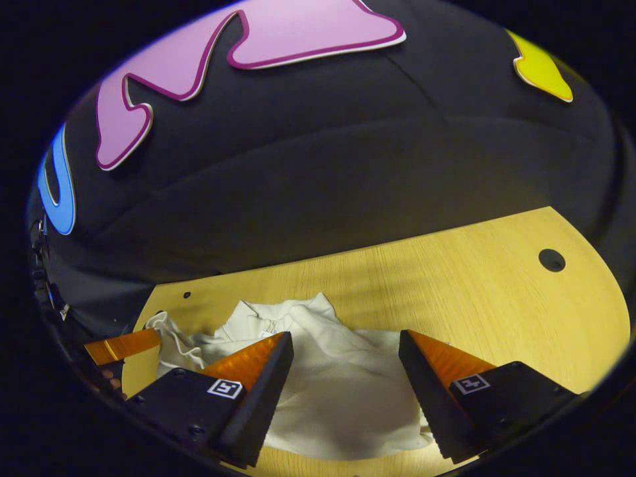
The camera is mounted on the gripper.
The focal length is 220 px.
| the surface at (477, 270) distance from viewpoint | 22.8 centimetres |
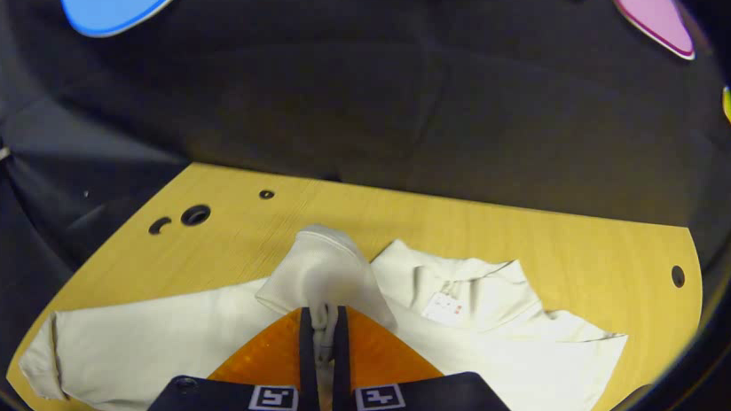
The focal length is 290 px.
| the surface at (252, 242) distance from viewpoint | 33.9 centimetres |
